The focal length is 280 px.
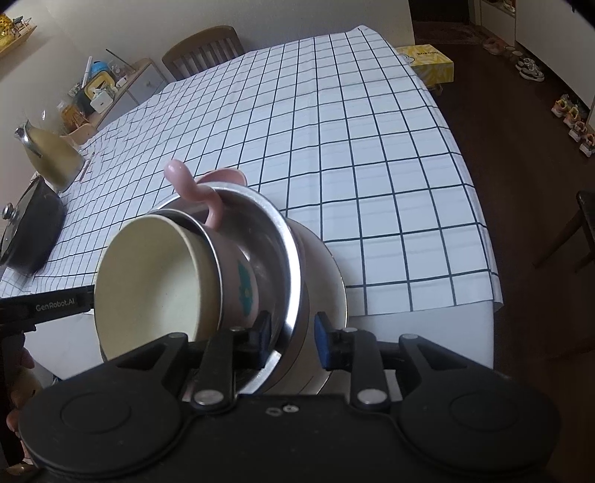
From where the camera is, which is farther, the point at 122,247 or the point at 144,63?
the point at 144,63

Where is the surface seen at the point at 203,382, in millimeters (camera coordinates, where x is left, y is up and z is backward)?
(22, -32, -61)

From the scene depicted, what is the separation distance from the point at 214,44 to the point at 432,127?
3.959 ft

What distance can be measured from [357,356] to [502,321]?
0.961 m

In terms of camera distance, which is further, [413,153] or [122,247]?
[413,153]

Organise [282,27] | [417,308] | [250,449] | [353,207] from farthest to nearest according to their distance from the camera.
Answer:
[282,27]
[353,207]
[417,308]
[250,449]

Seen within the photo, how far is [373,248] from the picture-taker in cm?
24.2

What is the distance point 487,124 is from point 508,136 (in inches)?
5.31

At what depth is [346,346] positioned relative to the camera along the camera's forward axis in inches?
3.73

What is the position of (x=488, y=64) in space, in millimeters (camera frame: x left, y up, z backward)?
(-1466, 1420, -1309)

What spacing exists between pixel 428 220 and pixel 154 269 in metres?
0.231

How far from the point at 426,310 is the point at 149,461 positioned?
0.705ft

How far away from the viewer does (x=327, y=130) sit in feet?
1.085

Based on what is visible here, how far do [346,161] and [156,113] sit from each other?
1.857ft

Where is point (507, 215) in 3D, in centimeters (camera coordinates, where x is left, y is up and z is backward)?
(-86.3, 15.1, -86.2)

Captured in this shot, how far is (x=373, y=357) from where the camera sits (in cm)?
7.6

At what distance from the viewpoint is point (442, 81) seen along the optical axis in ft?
3.054

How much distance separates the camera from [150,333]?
15.2cm

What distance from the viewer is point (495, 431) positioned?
0.036 metres

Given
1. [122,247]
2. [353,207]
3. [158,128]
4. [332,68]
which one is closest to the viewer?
[122,247]

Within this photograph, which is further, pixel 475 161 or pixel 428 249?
pixel 475 161

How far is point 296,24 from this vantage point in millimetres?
931

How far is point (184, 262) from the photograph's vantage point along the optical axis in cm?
16.5
